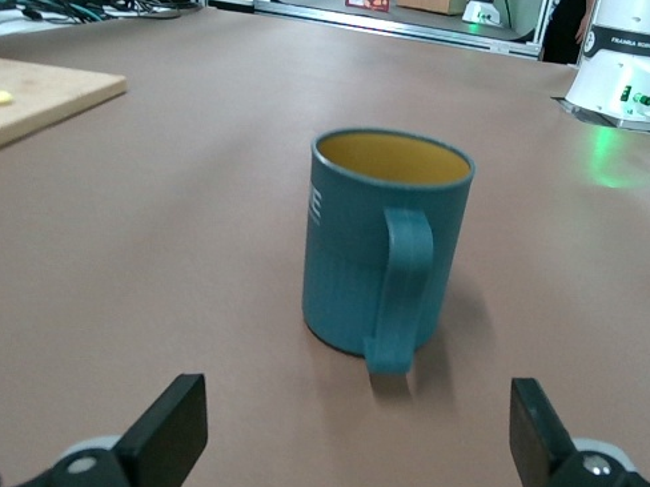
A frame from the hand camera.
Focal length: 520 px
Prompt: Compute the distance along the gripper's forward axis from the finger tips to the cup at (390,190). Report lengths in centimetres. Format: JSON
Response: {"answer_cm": 5.8}

